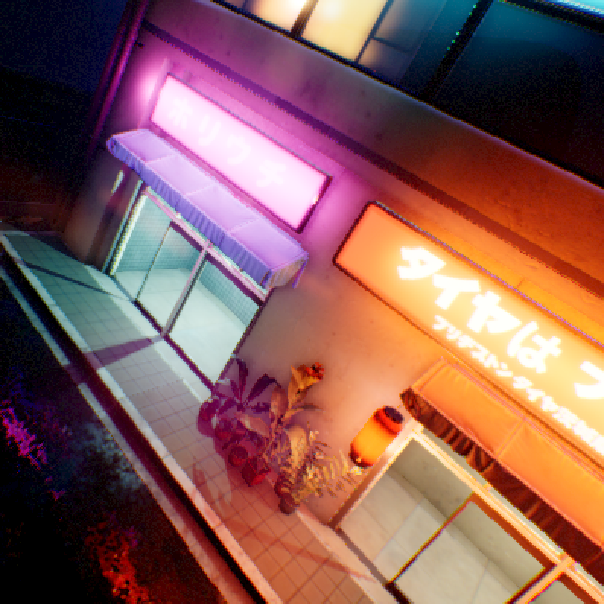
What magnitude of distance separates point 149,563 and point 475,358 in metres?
5.36

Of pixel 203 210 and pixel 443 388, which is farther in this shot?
pixel 203 210

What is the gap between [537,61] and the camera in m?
6.97

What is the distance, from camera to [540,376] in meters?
6.94

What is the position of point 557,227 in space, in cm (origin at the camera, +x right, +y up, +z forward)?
(313, 97, 654)

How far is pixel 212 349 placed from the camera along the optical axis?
38.1ft

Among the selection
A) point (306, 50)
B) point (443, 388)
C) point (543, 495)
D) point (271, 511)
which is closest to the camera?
point (543, 495)

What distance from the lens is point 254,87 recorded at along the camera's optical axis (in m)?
8.54

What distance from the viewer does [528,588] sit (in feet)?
25.2

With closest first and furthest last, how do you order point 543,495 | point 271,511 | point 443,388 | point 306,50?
point 543,495 < point 443,388 < point 306,50 < point 271,511

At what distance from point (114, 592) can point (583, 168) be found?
8.25m

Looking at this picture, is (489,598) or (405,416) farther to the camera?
(489,598)

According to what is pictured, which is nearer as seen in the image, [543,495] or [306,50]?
[543,495]

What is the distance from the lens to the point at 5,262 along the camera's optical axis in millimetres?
10305

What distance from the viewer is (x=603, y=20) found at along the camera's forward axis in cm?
594

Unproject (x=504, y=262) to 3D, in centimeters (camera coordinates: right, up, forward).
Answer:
(262, 57, 688)

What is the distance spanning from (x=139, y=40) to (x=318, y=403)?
8.56 m

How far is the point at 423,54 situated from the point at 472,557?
370 inches

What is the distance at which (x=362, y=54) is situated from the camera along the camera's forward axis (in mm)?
8128

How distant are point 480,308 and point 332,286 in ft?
7.71

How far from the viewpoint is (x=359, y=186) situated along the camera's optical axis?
806 centimetres

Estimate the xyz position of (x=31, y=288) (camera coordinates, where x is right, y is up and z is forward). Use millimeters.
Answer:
(-5925, 294, 9927)

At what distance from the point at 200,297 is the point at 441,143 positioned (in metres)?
8.17
